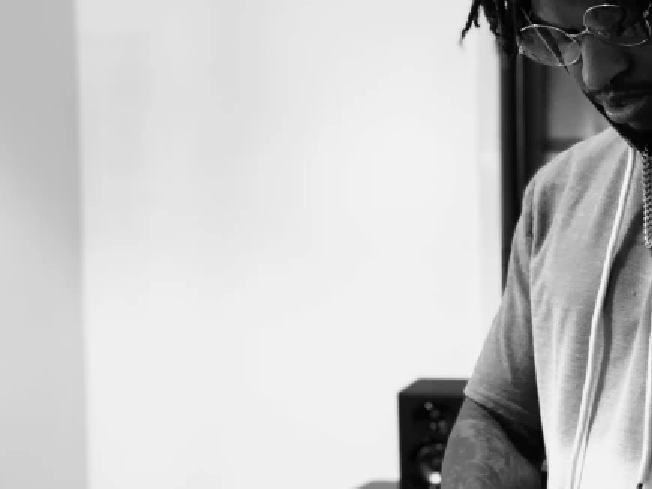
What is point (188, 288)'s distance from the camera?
10.1 ft

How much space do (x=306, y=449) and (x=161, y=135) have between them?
0.92 metres

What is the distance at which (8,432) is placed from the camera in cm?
291

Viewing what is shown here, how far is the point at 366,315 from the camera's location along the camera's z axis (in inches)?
113

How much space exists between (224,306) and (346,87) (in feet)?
2.20

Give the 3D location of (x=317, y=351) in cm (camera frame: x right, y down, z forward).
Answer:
(-2, 28, 294)

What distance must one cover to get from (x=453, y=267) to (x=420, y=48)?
539 millimetres

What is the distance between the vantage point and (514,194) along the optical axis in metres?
2.65

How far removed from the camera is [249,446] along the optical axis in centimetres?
304

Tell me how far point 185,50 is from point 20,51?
412mm

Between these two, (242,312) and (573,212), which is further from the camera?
(242,312)

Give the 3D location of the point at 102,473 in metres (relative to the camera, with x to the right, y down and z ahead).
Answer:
(-0.63, 0.65, 3.23)

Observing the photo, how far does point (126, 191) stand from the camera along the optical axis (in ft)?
10.3

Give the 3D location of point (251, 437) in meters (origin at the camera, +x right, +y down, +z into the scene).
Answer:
(-0.20, 0.52, 3.04)

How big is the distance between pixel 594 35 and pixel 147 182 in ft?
7.56

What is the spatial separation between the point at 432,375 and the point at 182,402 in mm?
731

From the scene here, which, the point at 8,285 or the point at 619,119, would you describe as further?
the point at 8,285

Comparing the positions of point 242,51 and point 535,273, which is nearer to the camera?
point 535,273

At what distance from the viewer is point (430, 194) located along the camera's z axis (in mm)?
2773

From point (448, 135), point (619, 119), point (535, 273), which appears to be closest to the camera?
point (619, 119)

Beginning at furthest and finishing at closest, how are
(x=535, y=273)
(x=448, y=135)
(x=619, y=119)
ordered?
1. (x=448, y=135)
2. (x=535, y=273)
3. (x=619, y=119)

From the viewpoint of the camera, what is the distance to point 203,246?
305cm

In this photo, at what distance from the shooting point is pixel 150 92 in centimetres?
309
